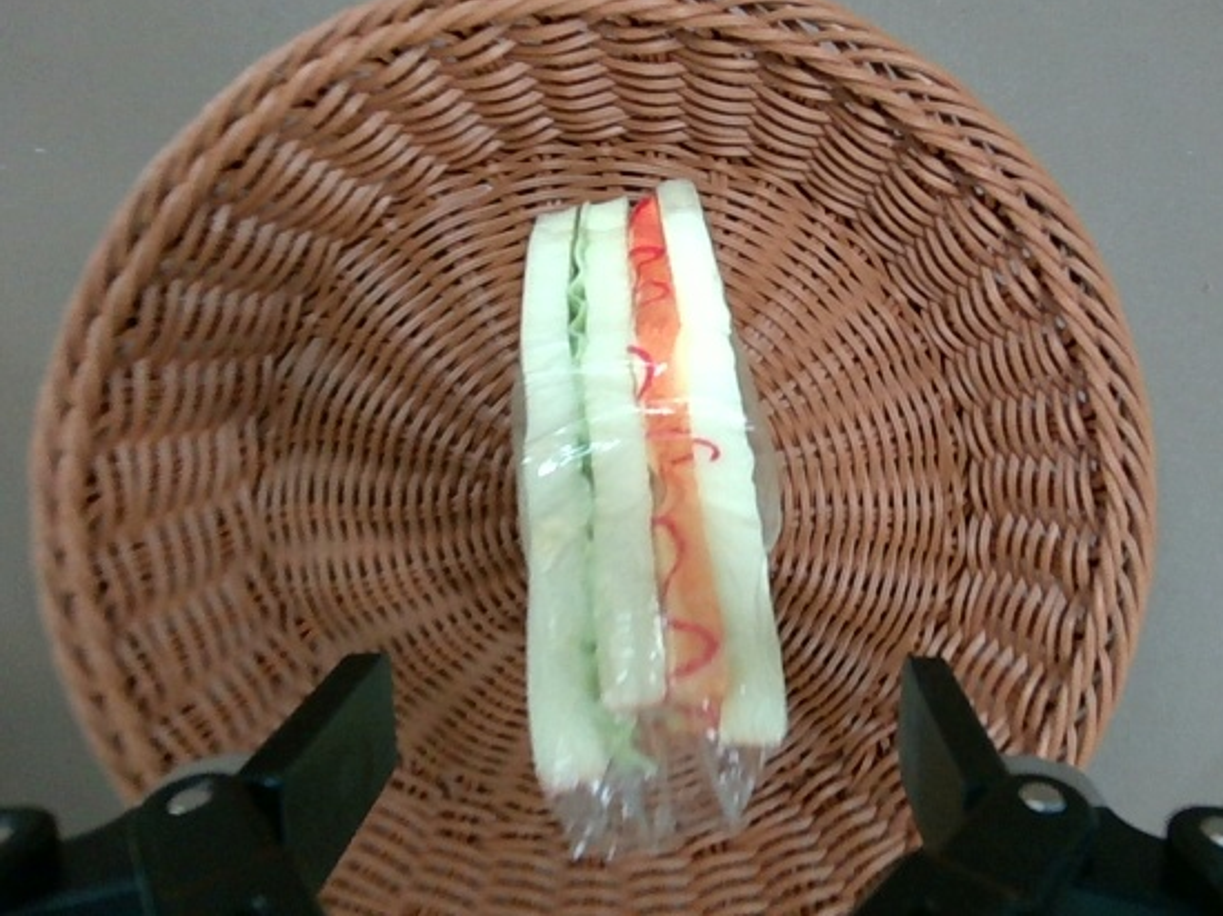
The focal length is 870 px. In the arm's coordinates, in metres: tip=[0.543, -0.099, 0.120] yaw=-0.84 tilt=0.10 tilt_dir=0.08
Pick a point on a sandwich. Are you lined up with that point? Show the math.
Sandwich: pixel (645, 541)
Spot straight below the gripper: (653, 670)
Error right in the image: about -0.001 m
Error up in the image: about 0.021 m
Image right, in the arm's axes = (cos(yaw), sin(yaw)) = (cos(-0.84), sin(-0.84)) = (0.667, -0.745)
Image up, in the arm's axes = (-sin(yaw), cos(yaw)) = (0.745, 0.667)
Move = error right * image right + error up * image up = -0.001 * (0.667, -0.745) + 0.021 * (0.745, 0.667) = (0.015, 0.015) m
Goal = tip + move = (0.543, -0.099) + (0.015, 0.015) = (0.558, -0.084) m
Distance to move = sqrt(0.015^2 + 0.015^2) = 0.021 m
Lined up (within 0.02 m)? 0.021 >= 0.02, so no
